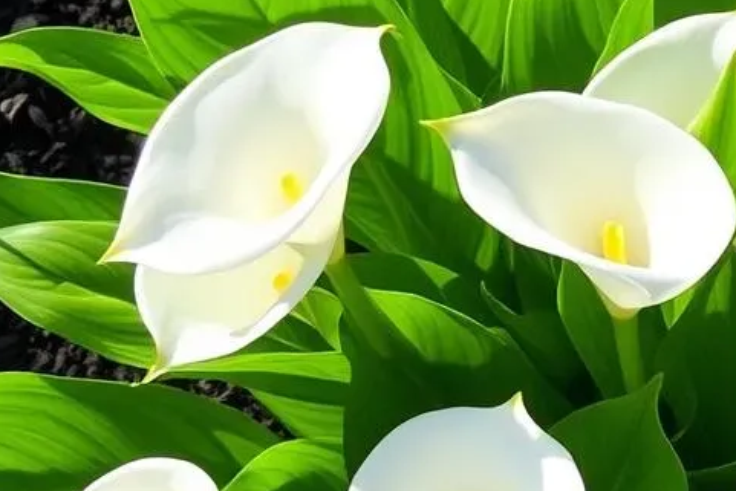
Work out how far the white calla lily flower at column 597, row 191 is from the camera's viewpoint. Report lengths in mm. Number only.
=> 879
